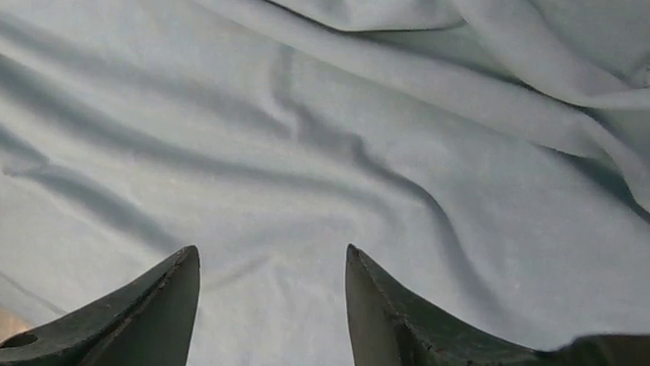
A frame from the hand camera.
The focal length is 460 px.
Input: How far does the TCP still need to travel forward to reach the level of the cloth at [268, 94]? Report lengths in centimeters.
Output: 11.7 cm
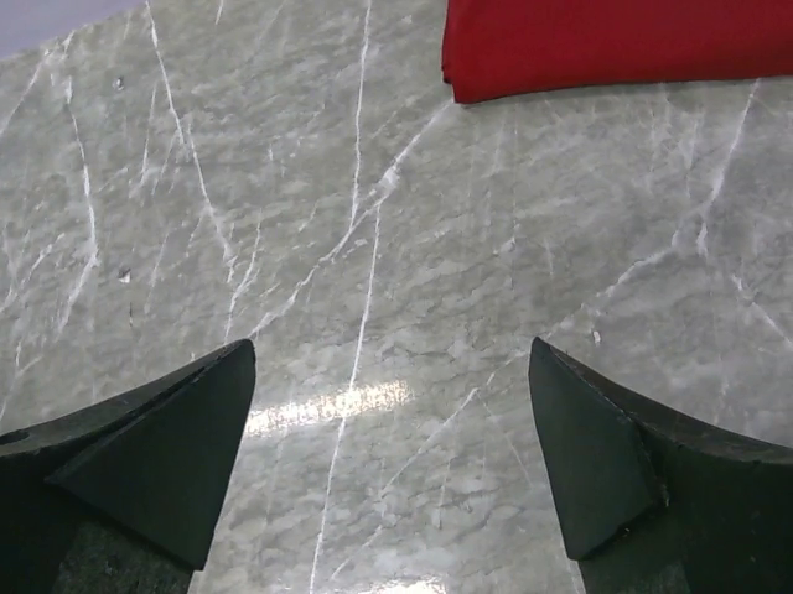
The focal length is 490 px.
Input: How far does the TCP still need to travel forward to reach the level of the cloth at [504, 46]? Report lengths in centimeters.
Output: 27.6 cm
